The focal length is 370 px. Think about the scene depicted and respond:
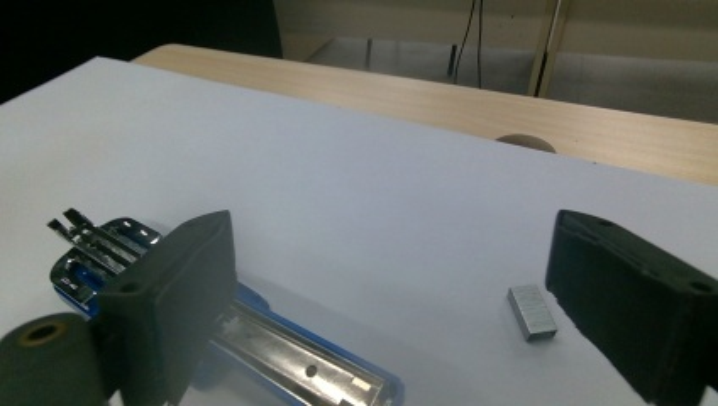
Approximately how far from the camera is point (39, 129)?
370mm

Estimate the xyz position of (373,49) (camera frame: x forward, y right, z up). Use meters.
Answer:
(1.666, 0.068, 0.693)

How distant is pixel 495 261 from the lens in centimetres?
19.6

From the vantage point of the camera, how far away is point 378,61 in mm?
1585

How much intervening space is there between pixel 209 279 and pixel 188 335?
0.038 feet

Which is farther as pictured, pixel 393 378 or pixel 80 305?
pixel 80 305

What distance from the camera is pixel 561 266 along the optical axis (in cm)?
9.0

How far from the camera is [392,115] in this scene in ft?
1.13

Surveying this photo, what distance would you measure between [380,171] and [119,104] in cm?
30.9

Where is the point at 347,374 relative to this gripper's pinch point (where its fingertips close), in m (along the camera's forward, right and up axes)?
(0.016, -0.012, -0.054)

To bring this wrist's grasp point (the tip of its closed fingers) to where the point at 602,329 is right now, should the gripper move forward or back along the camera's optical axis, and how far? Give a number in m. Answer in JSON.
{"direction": "back", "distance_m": 0.034}

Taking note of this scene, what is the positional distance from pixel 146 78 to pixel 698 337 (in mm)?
496

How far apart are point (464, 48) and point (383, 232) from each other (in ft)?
4.21

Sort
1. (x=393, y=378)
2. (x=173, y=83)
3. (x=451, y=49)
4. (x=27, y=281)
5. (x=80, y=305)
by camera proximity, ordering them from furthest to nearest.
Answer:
(x=451, y=49), (x=173, y=83), (x=27, y=281), (x=80, y=305), (x=393, y=378)

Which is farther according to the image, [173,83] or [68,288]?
[173,83]

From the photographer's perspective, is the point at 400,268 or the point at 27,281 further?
the point at 27,281

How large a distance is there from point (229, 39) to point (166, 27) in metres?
0.20

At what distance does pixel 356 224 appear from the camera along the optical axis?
0.745 feet

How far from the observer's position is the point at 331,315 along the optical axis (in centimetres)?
18.7

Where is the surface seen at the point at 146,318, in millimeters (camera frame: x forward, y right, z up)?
(56, -32, -18)

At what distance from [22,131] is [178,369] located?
44.8cm

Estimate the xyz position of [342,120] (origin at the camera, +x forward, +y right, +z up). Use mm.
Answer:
(309, -13, 68)

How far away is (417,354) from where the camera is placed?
0.17m

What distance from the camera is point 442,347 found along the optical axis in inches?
6.61

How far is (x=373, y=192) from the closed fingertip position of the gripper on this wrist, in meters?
0.13

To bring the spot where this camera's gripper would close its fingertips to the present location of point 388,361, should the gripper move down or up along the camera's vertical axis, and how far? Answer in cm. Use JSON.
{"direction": "down", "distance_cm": 6.6}

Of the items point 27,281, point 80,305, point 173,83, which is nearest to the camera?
point 80,305
